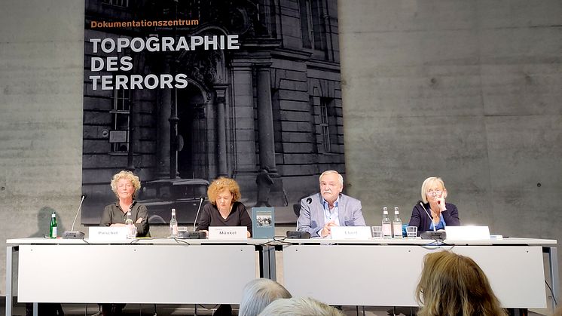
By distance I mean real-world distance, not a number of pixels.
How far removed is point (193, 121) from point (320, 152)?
4.17 feet

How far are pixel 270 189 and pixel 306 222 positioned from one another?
0.92 m

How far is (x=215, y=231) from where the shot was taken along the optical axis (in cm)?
276

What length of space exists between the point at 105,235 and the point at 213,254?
71 centimetres

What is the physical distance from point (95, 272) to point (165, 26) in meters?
2.69

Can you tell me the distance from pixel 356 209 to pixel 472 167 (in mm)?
1628

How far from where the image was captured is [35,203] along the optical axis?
14.3ft

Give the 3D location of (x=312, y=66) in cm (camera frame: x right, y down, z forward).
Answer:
(31, -90, 439)

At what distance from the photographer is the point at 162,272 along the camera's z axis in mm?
2654

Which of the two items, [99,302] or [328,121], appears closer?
[99,302]

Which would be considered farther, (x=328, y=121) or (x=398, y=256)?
(x=328, y=121)

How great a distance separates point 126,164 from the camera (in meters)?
4.29

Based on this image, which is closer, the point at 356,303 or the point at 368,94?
the point at 356,303

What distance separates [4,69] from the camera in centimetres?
454

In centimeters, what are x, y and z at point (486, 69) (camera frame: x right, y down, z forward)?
(204, -88, 440)

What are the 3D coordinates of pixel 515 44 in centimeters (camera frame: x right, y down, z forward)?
(234, -113, 442)

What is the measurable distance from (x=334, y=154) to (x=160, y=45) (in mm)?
2043

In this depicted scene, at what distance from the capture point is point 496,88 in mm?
4379

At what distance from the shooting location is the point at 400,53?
4.46 meters

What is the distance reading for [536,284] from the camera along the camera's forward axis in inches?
94.7

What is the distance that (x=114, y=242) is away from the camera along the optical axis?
2.72 metres
